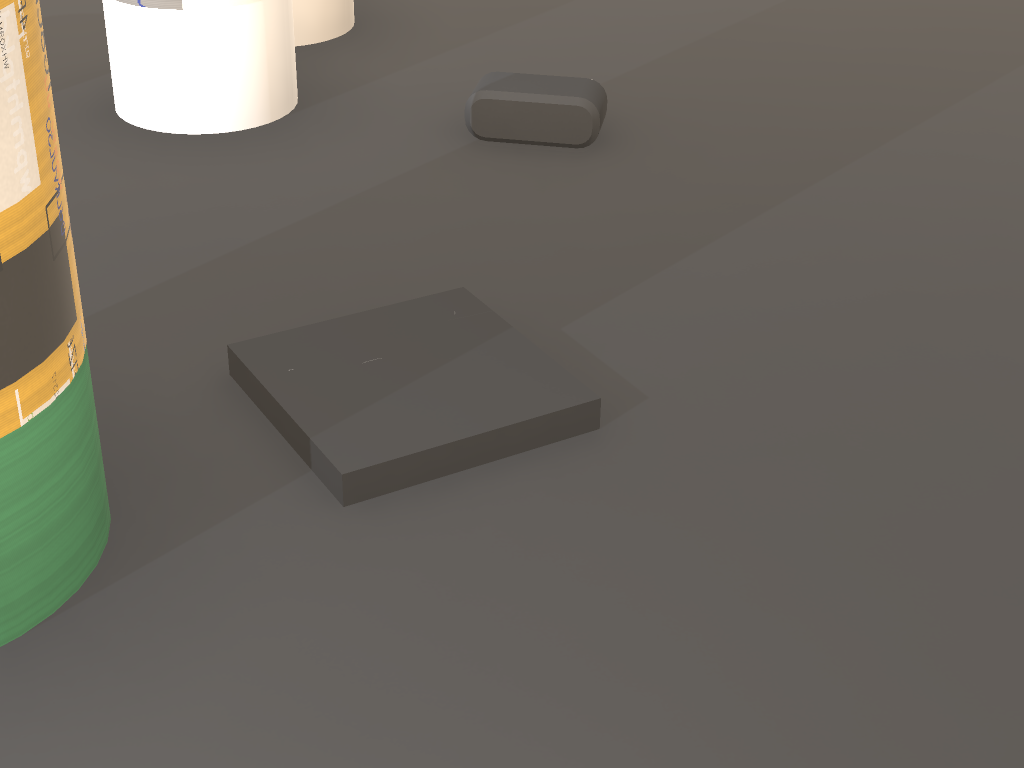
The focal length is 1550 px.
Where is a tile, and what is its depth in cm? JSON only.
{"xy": [410, 393], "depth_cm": 33.6}
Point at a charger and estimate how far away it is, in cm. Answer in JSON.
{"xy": [536, 109], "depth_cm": 47.9}
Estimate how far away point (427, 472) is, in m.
0.320
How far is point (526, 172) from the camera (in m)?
0.467
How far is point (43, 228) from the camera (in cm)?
25.8
